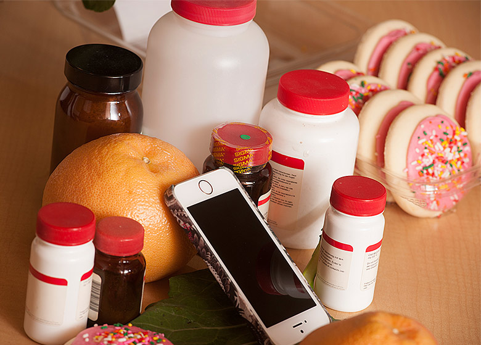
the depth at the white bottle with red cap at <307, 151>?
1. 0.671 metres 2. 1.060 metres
1. 0.671 metres
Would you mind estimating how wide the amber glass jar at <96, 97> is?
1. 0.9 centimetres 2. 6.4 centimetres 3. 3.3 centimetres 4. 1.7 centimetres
2. 6.4 centimetres
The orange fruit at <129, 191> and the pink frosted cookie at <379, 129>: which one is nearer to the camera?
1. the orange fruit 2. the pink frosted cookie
1. the orange fruit
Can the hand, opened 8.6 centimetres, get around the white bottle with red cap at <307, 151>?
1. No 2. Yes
2. Yes
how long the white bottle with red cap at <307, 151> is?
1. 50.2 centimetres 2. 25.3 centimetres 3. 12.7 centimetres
3. 12.7 centimetres
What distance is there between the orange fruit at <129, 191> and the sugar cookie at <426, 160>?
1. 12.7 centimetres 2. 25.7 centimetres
2. 25.7 centimetres
